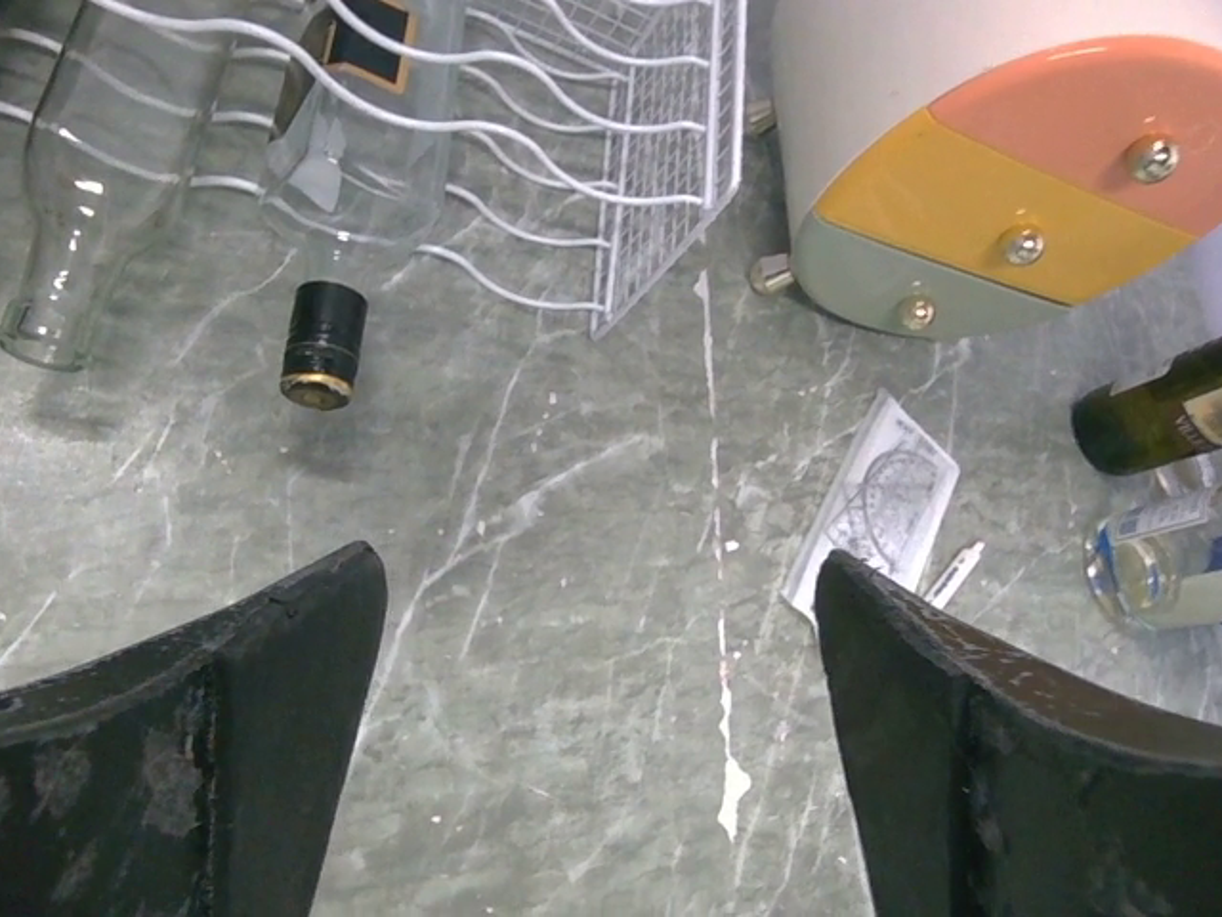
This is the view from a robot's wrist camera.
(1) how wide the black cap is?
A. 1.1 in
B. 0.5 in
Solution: A
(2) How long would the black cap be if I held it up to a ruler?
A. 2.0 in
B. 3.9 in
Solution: A
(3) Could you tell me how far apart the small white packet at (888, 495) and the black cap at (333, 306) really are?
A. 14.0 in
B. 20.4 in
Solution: A
